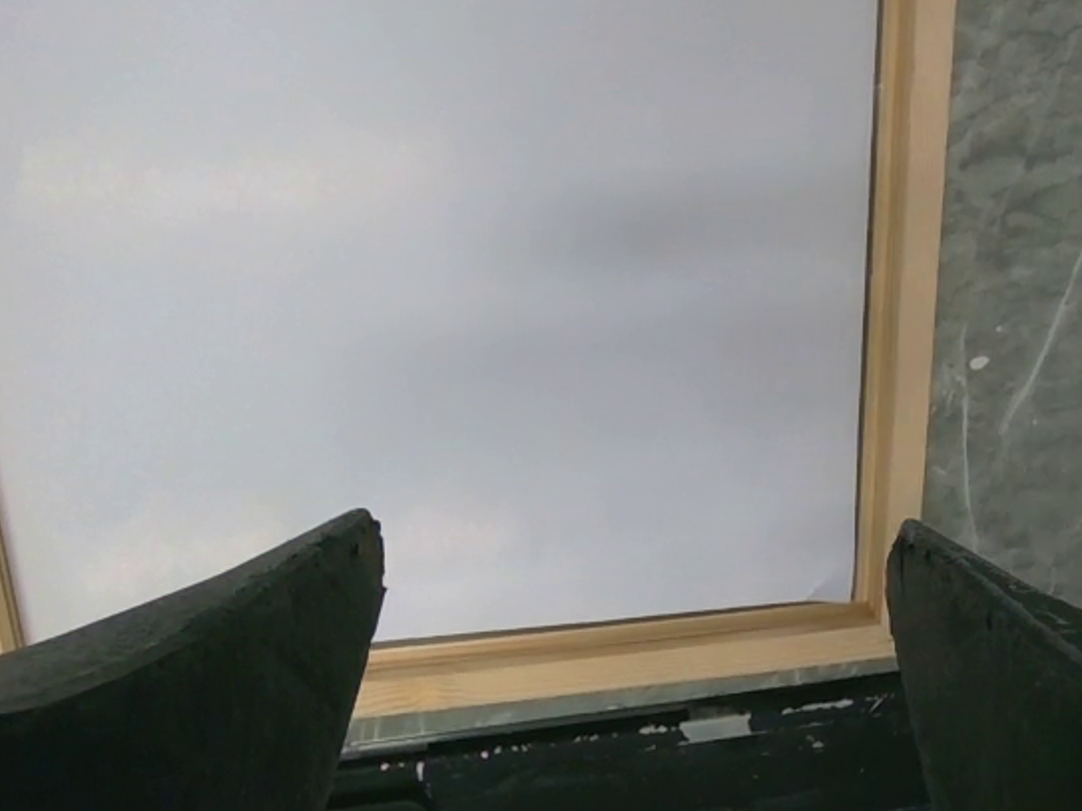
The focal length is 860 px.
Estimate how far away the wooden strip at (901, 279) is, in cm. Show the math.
True span ≈ 2.4 cm
Edge pixels: (870, 277), (936, 282)
Apparent span = sqrt((936 - 870)^2 + (282 - 277)^2) = 66 px
Depth = focal length * true span / apparent span = 860 * 2.4 / 66 = 31.3 cm
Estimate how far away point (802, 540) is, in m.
0.344
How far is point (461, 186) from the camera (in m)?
0.289
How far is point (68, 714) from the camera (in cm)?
7.0
